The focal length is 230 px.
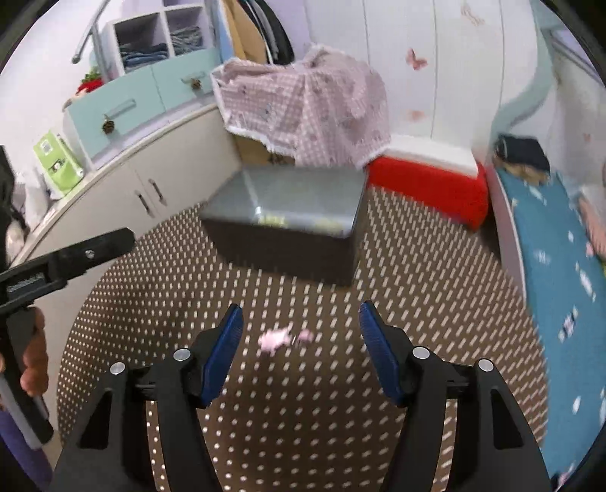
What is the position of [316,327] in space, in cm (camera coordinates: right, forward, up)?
(1.4, 18.7, -6.2)

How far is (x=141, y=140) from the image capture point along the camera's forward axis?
669 millimetres

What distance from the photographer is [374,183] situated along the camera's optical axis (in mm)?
1237

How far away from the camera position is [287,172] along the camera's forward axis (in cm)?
23.6

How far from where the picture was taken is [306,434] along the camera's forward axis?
0.128 meters

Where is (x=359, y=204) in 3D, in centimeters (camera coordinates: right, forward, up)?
(4.8, 17.9, 3.8)

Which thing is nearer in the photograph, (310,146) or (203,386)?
(203,386)

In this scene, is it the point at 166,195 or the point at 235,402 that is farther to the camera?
the point at 166,195

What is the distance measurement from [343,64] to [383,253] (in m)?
1.068

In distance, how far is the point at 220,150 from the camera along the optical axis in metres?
0.965

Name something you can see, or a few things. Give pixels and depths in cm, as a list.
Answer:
- round polka-dot table (436,303): 18.0 cm
- metal tin (288,242): 18.5 cm

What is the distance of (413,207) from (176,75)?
1.064m

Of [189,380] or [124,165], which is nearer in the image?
[189,380]

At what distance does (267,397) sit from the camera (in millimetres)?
152

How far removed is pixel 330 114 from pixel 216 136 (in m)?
0.509

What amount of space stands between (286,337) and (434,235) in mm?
193

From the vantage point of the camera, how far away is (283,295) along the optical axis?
0.214m

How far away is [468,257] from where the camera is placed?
204 mm
